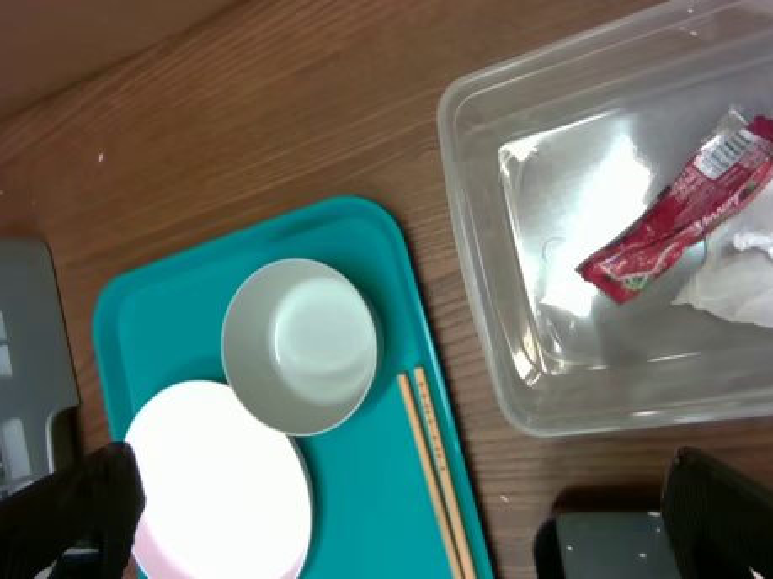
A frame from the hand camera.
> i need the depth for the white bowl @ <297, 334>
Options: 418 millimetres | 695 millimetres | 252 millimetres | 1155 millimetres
418 millimetres
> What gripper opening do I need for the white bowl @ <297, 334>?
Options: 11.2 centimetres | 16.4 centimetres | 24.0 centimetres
11.2 centimetres
